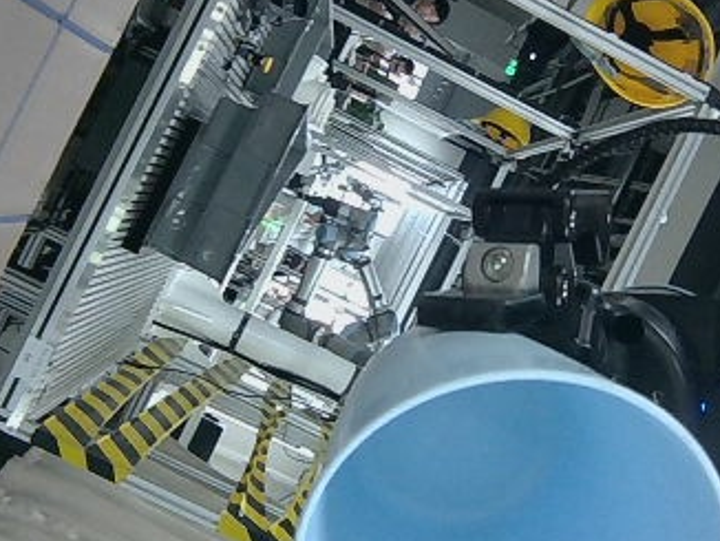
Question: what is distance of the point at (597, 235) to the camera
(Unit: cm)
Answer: 35.0

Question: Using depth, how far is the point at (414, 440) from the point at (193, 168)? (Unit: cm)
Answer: 185.9

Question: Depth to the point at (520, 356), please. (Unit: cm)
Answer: 25.3

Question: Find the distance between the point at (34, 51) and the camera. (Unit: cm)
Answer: 106.3

